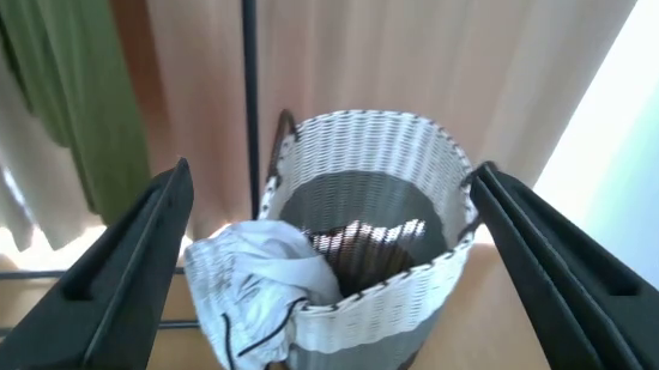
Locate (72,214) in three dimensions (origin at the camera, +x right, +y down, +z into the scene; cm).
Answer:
(-61.9, 7.2, 89.5)

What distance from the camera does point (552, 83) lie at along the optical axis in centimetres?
96.1

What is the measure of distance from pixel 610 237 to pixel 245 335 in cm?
96.0

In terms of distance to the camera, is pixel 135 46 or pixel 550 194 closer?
pixel 135 46

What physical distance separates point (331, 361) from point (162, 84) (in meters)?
0.602

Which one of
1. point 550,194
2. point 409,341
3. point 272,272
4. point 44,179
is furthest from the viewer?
point 550,194

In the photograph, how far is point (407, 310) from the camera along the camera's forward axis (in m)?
0.501

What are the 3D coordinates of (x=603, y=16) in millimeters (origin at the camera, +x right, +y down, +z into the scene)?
(573, -354, 855)

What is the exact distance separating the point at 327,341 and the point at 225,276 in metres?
0.155

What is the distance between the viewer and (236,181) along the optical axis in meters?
0.976

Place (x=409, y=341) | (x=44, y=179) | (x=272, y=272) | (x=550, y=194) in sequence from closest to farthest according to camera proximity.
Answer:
(x=272, y=272), (x=409, y=341), (x=44, y=179), (x=550, y=194)

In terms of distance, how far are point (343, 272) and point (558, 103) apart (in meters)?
0.655

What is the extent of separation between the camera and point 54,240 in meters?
0.904

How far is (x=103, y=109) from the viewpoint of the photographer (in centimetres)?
56.5

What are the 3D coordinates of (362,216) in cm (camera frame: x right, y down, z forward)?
(7.5, 7.3, 90.7)

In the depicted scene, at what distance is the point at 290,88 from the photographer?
2.852 ft

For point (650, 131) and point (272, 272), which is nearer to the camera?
point (272, 272)

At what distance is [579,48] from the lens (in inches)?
35.48

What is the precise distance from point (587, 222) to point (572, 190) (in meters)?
0.089

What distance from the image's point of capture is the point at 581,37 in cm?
88.8

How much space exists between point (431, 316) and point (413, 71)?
615 millimetres

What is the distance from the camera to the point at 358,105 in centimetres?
86.9
